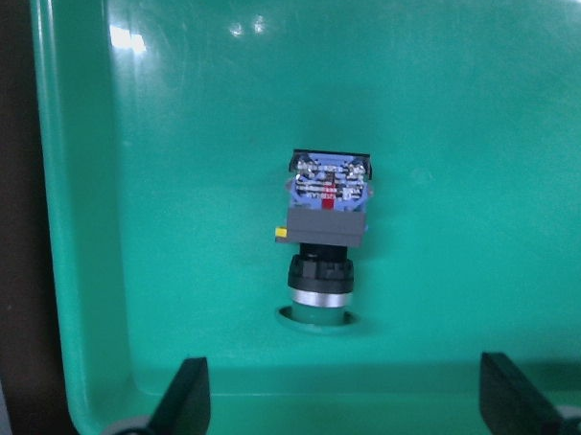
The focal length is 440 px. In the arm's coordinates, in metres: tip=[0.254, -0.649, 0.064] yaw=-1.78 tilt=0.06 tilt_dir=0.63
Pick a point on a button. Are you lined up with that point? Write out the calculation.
Button: pixel (327, 253)
Spot straight below the gripper: (340, 334)
Offset right in the image ~ -0.006 m
Offset up in the image ~ 0.037 m
Image right, in the arm's axes = (cos(yaw), sin(yaw)) = (cos(-1.78), sin(-1.78)) = (-0.208, -0.978)
Image up, in the arm's axes = (-sin(yaw), cos(yaw)) = (0.978, -0.208)
Move = offset right * image right + offset up * image up = -0.006 * (-0.208, -0.978) + 0.037 * (0.978, -0.208) = (0.037, -0.002) m
New position = tip + move = (0.254, -0.649) + (0.037, -0.002) = (0.291, -0.651) m
Distance to move = sqrt(0.037**2 + (-0.002)**2) = 0.037 m
Lined up (within 0.02 m)? 0.037 >= 0.02, so no
